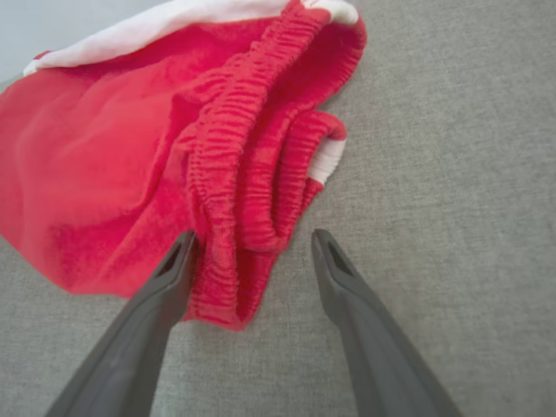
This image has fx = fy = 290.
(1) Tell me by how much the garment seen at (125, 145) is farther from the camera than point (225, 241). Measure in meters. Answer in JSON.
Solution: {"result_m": 0.030}
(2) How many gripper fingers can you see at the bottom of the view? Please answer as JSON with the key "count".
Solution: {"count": 2}
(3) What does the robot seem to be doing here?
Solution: It seems to be reaching in to pick up or fold a red and white garment.
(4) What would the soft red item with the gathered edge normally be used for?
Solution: Wearing as clothing
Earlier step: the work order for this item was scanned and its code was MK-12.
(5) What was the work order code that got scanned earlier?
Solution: MK-12
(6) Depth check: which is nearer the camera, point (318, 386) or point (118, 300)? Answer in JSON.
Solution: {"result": "point (318, 386)"}
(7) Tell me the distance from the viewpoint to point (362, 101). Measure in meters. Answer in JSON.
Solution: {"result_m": 0.128}
